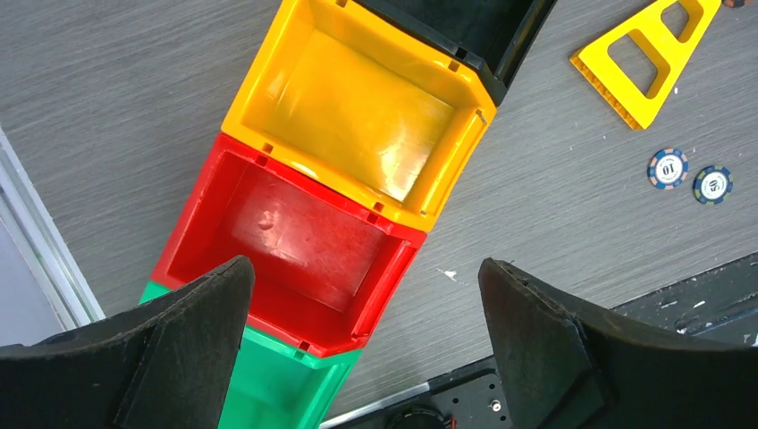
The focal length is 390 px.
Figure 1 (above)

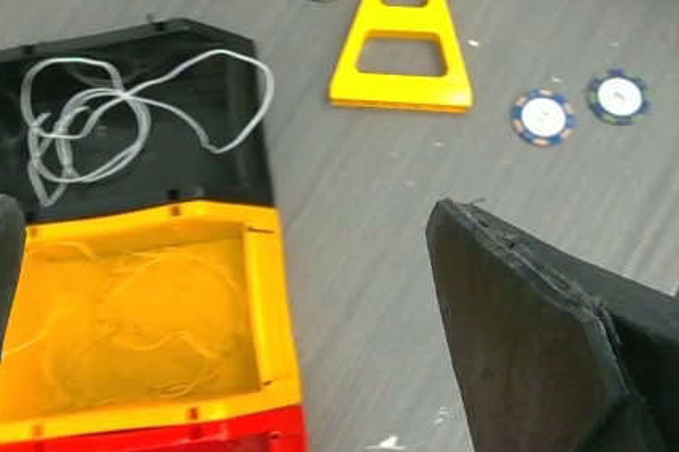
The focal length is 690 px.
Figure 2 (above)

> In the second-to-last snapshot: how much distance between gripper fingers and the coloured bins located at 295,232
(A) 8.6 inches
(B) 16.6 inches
(A) 8.6 inches
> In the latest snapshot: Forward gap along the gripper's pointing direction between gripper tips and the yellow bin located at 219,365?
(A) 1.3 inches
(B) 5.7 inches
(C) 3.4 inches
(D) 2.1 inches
(C) 3.4 inches
